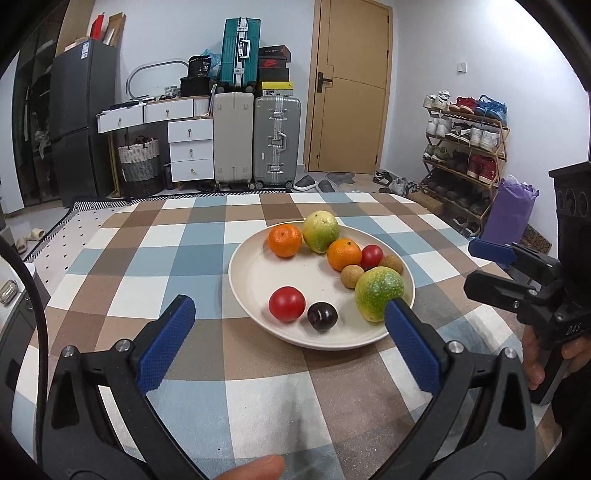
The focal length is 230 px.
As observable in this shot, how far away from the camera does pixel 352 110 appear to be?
207.9 centimetres

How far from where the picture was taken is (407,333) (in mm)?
82

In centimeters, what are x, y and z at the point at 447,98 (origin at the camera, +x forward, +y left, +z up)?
(115.4, -117.4, 98.1)

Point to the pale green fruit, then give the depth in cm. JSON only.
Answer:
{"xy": [320, 231], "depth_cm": 27.1}

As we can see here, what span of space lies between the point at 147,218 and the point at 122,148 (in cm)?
152.9

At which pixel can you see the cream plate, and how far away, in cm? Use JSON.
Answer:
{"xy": [251, 273], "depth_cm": 24.6}

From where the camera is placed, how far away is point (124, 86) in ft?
4.466

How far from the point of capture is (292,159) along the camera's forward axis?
1.712 m

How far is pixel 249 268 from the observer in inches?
9.82

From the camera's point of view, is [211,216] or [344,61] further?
[344,61]

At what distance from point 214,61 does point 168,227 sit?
5.504 feet

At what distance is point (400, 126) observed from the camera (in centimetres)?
206.3

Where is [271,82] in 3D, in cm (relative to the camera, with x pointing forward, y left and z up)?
(148.3, 13.8, 114.8)

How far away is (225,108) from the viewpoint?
1.414 m

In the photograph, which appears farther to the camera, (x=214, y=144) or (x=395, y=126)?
(x=395, y=126)

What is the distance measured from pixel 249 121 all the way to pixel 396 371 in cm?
168.7

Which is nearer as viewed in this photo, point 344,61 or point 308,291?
point 308,291

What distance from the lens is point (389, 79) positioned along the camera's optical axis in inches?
75.66

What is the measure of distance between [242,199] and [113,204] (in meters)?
1.648

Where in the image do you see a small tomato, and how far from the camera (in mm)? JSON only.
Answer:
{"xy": [371, 255], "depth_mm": 255}
